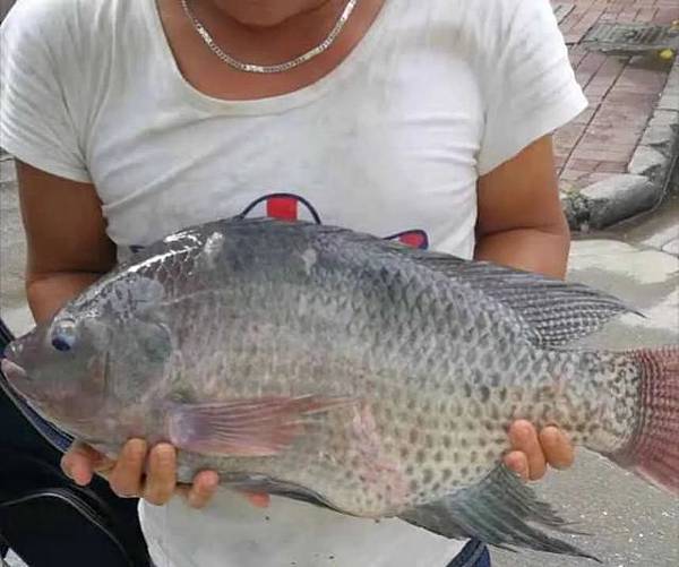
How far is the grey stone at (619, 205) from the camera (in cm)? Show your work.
Endpoints: (588, 219), (659, 189)
Real size ≈ 34.9 cm
Size in the image = √((659 - 588)² + (219 - 189)²) = 77 px
Focal length ≈ 1220 px
Depth = focal length × real size / size in the image = 1220 × 34.9 / 77 = 553.0 cm
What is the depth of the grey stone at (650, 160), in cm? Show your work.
Endpoints: (629, 161), (668, 161)
Real size ≈ 18.1 cm
Size in the image = 668 - 629 = 39 px
Depth = focal length × real size / size in the image = 1220 × 18.1 / 39 = 566.2 cm
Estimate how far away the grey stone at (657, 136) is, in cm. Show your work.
Endpoints: (640, 142), (678, 124)
Real size ≈ 21.1 cm
Size in the image = √((678 - 640)² + (142 - 124)²) = 42 px
Depth = focal length × real size / size in the image = 1220 × 21.1 / 42 = 612.9 cm
